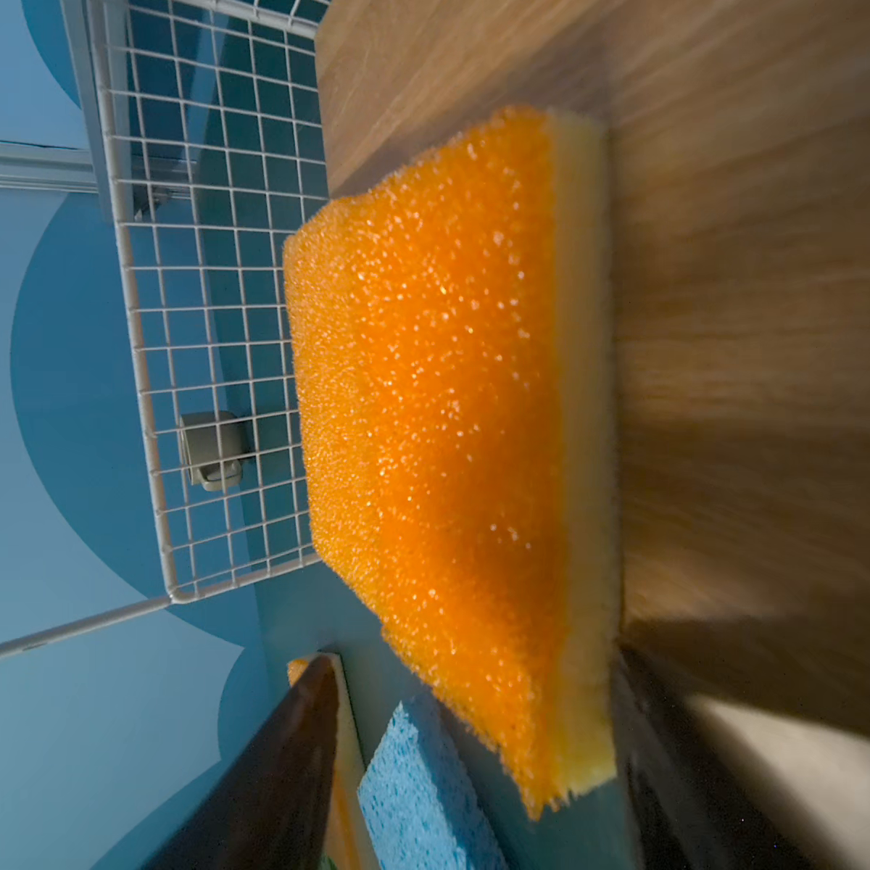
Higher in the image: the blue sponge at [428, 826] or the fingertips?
the fingertips
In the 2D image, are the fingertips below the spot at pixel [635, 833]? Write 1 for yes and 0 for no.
0
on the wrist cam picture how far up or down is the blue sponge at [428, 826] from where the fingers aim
down: 0.131 metres
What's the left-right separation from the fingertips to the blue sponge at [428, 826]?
left: 0.012 metres
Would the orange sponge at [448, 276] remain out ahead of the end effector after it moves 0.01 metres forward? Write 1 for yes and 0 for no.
1
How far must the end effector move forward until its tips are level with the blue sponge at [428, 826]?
0.035 metres
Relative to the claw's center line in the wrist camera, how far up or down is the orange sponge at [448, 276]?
up: 0.065 metres
